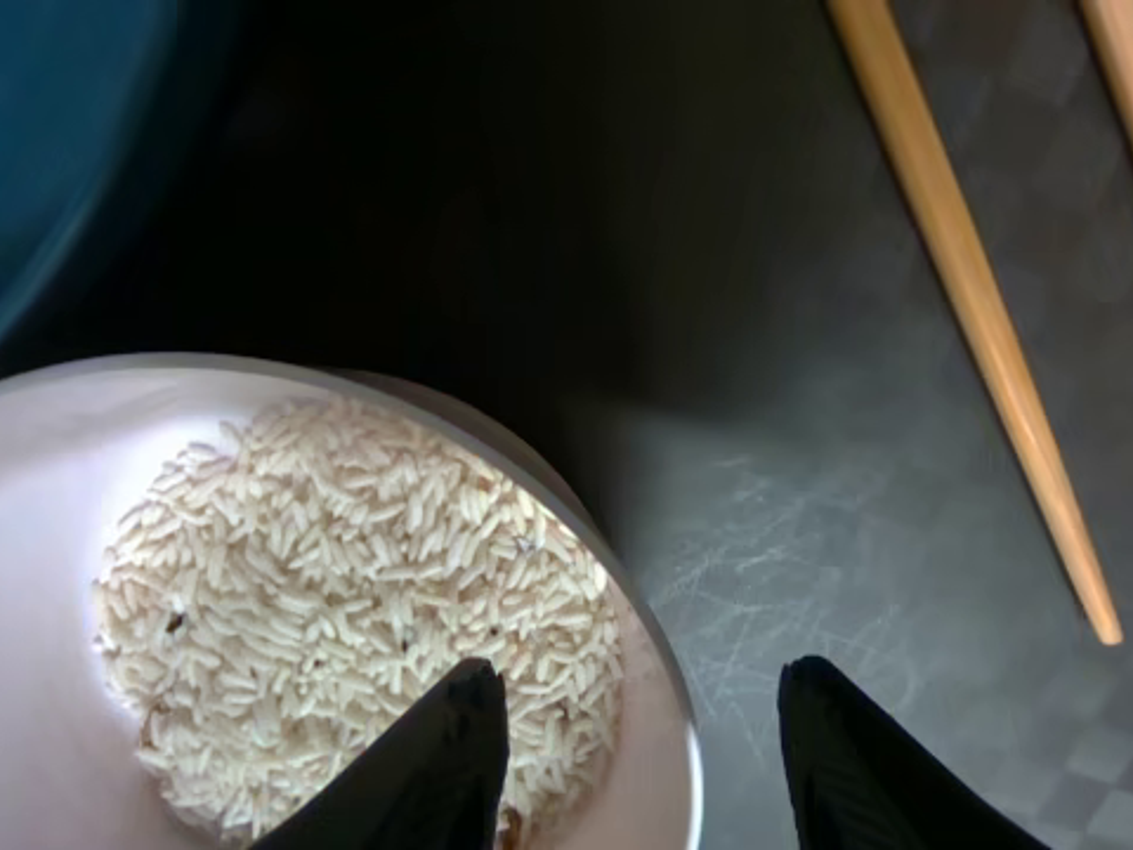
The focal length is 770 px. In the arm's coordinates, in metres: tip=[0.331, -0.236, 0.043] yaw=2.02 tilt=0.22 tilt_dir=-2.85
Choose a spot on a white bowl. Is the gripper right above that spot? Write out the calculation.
White bowl: at (12, 473)
Spot straight below the gripper: (624, 580)
Gap right in the image ≈ -0.092 m
Gap up in the image ≈ 0.021 m
Image right, in the arm's axes = (cos(yaw), sin(yaw)) = (cos(2.02), sin(2.02)) = (-0.434, 0.901)
Image up, in the arm's axes = (-sin(yaw), cos(yaw)) = (-0.901, -0.434)
Move = gap right × image right + gap up × image up = -0.092 × (-0.434, 0.901) + 0.021 × (-0.901, -0.434) = (0.021, -0.092) m
Target = tip + move = (0.331, -0.236) + (0.021, -0.092) = (0.352, -0.328) m
Length of the move = √(0.021² + (-0.092)²) = 0.094 m
Lined up (within 0.02 m)? 0.094 ≥ 0.02, so no
